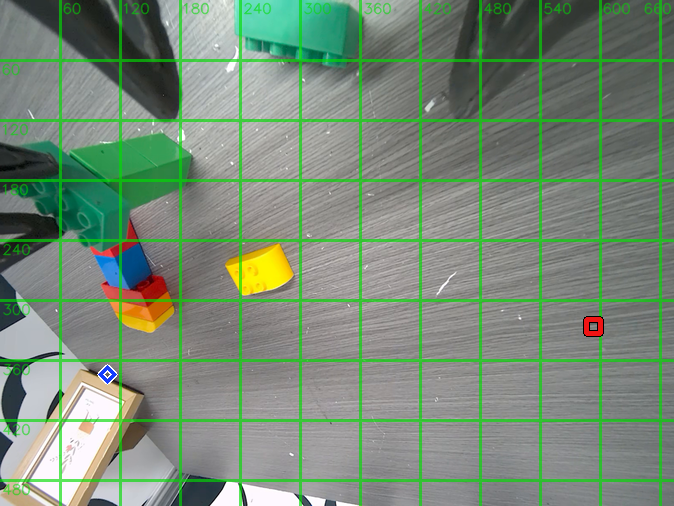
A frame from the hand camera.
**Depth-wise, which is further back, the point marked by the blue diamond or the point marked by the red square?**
the point marked by the blue diamond

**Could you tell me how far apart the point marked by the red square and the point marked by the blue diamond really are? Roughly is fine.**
0.72 m

